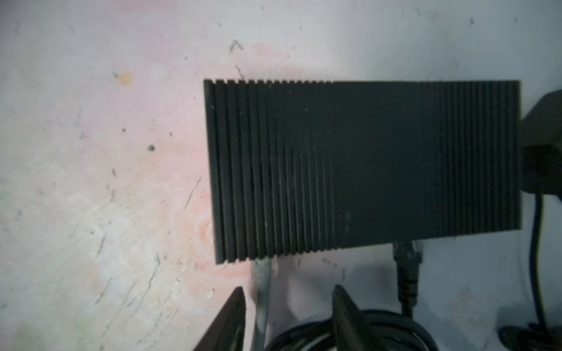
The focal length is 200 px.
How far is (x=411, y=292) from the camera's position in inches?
4.07

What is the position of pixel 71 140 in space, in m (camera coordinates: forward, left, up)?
(0.094, 0.103, 0.019)

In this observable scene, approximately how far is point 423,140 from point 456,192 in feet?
0.095

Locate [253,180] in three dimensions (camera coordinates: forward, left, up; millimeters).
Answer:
(79, 13, 1)

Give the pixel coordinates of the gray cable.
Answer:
(261,294)

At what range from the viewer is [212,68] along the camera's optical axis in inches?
3.99

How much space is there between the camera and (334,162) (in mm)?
85

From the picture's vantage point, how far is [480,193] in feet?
0.315

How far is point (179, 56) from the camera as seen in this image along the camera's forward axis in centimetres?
9.9

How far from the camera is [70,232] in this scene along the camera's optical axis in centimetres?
9.5

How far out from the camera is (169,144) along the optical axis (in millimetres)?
100

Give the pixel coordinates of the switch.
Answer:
[365,167]

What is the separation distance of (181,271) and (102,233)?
0.041 meters

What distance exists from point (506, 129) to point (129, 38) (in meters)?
0.189

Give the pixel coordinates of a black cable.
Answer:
[406, 282]

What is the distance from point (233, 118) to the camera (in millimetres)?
76

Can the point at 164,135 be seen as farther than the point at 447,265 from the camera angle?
No

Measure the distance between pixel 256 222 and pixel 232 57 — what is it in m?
0.081

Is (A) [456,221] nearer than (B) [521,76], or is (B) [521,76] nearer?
(A) [456,221]

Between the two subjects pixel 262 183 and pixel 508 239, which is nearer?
pixel 262 183
